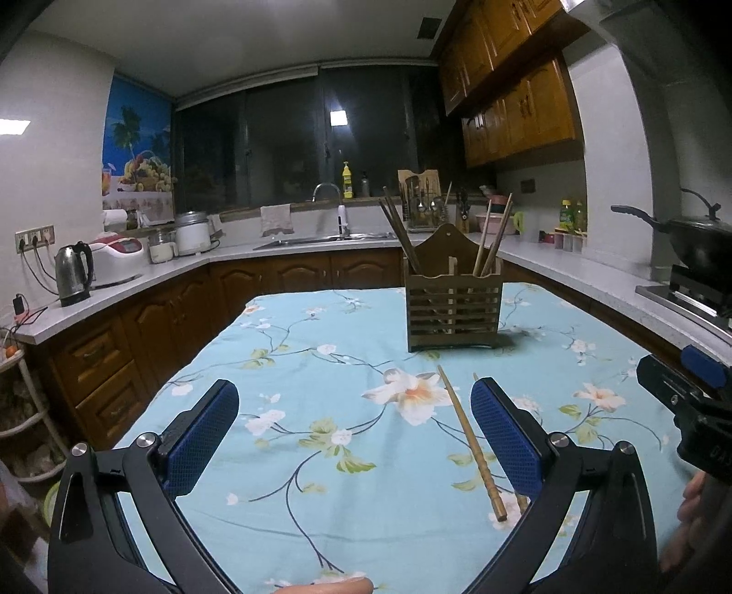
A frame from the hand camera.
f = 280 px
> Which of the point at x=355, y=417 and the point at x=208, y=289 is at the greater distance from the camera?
The point at x=208, y=289
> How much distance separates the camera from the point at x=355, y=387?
13.4 in
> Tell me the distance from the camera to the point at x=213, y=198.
80.7 in
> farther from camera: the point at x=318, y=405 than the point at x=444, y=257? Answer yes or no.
No
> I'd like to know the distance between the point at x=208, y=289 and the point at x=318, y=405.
55.9 in
